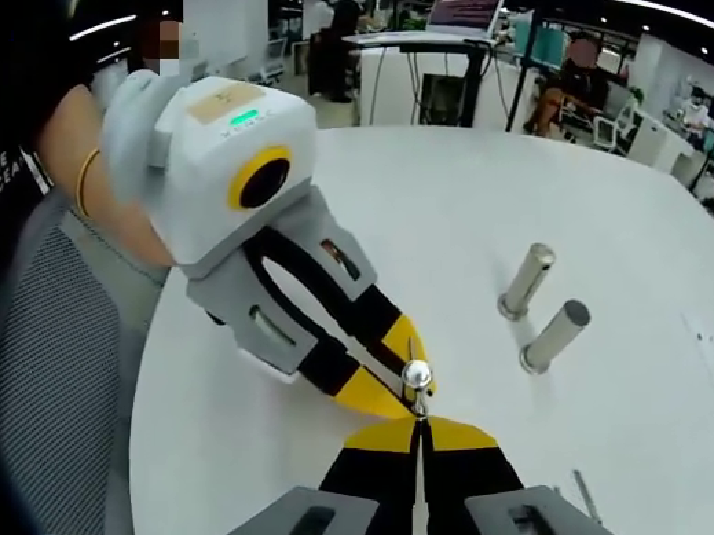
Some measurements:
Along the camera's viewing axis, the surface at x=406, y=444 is 3 inches out.
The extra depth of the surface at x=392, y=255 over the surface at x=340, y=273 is 4 inches.
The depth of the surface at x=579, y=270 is 9 inches.
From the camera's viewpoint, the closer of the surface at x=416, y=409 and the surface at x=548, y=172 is the surface at x=416, y=409.
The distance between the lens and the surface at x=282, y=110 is 3 inches.
